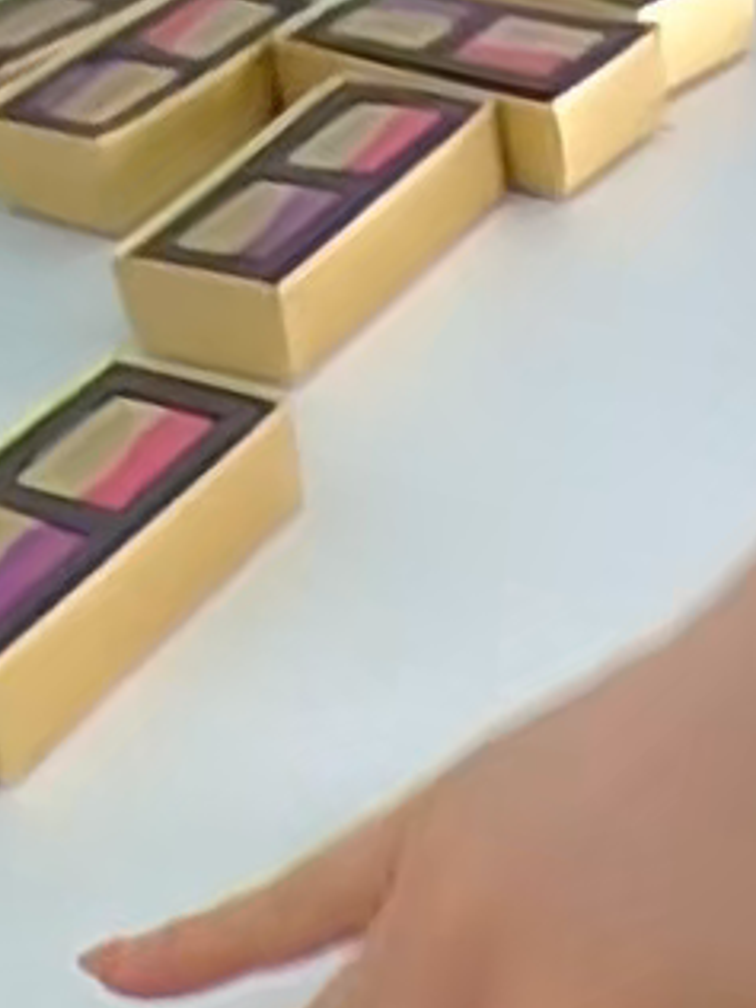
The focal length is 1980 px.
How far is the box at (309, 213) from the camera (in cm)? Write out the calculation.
Edges: (154, 360), (479, 97)
Physical span ≈ 12.0 cm
Span in the image = √((479 − 154)² + (360 − 97)²) = 418 px
Depth = focal length × physical span ÷ span in the image = 1980 × 12.0 ÷ 418 = 56.8 cm
